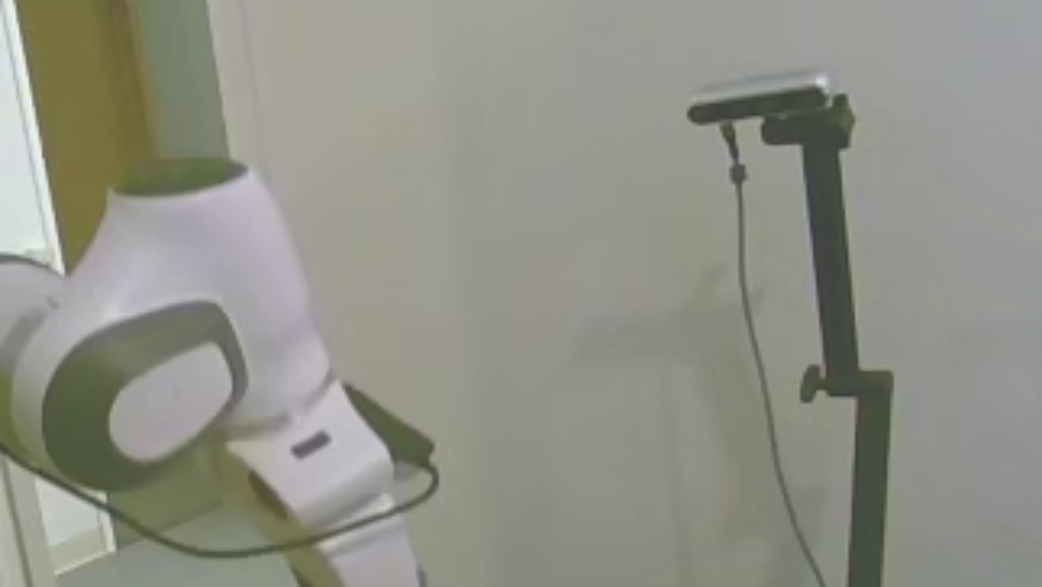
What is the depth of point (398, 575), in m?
0.676
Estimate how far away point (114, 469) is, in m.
0.595
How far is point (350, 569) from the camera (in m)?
0.662
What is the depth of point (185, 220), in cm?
60.0
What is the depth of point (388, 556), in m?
0.670
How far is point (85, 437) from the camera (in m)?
0.582
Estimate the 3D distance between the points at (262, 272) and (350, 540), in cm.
14.5
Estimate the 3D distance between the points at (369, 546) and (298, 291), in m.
0.137
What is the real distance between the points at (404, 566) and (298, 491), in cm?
7.3
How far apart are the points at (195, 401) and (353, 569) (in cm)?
12.7
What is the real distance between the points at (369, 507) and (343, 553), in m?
0.029
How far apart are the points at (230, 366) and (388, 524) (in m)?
0.123
